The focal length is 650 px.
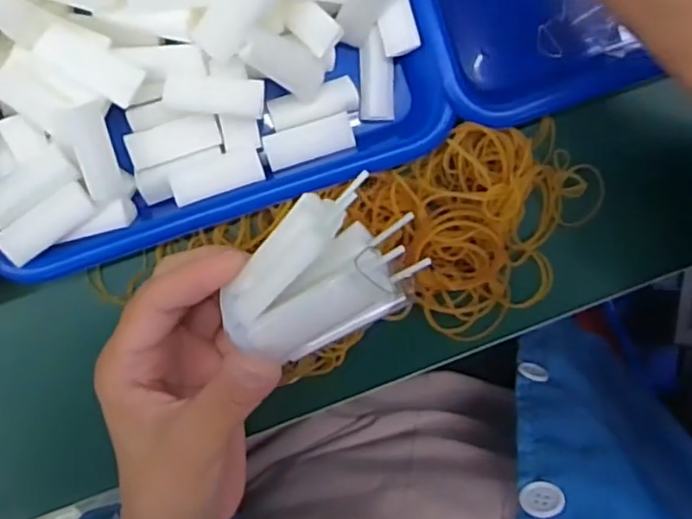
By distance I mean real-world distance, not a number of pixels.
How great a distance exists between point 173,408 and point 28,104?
0.514 feet

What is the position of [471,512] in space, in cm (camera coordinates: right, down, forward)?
(6.2, 12.5, 31.8)

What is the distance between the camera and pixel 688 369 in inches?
23.58

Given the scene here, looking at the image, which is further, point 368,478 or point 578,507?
point 368,478

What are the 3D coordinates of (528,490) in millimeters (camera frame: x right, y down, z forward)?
(87, 110, 307)

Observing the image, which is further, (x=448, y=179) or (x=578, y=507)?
(x=448, y=179)

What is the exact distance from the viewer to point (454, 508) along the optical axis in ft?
1.064

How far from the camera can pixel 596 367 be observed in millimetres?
478

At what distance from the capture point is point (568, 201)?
0.356 m

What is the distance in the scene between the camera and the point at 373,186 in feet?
1.075

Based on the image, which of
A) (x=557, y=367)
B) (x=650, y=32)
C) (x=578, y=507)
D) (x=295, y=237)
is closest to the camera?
(x=295, y=237)

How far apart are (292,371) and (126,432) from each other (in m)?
0.097

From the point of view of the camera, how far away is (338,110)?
32.8 centimetres

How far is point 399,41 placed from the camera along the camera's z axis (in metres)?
0.318

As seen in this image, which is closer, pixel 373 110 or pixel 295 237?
pixel 295 237

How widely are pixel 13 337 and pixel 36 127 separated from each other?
150mm

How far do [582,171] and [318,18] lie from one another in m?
0.163

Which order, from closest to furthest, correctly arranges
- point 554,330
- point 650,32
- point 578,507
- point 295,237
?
point 295,237 < point 650,32 < point 578,507 < point 554,330

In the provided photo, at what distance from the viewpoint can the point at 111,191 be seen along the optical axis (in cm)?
30.8

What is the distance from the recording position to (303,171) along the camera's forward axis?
33.1cm

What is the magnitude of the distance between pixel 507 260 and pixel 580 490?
11.7 centimetres

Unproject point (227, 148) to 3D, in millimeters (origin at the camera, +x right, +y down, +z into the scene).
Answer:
(-59, -56, 322)

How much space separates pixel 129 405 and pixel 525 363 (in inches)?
10.41
